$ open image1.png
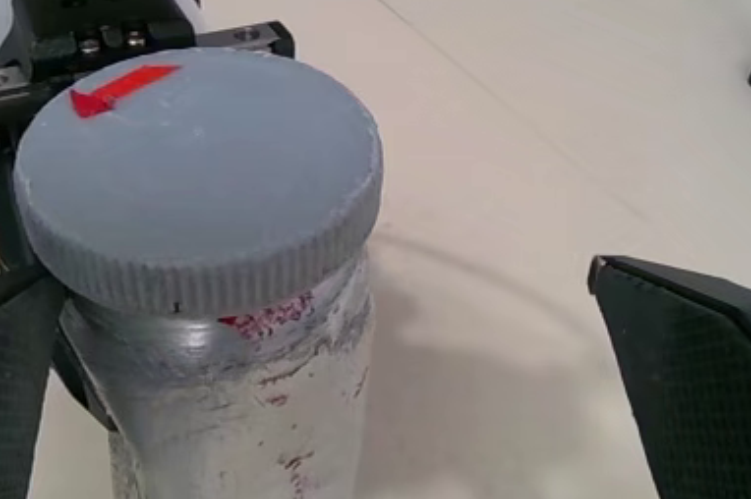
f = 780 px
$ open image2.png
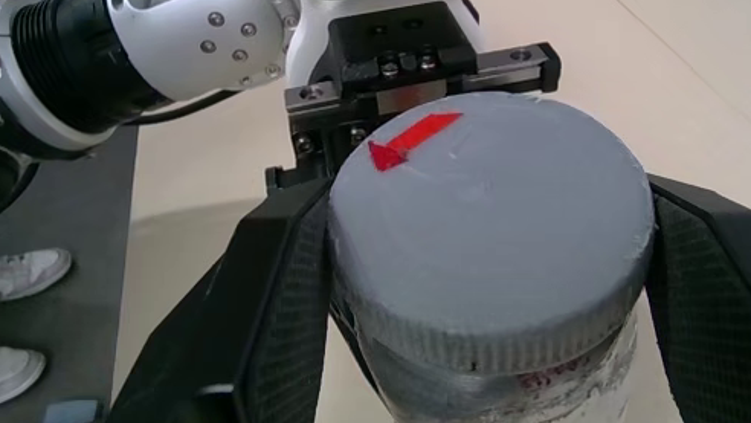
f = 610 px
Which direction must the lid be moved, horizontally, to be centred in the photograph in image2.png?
left

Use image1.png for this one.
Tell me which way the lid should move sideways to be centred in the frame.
right

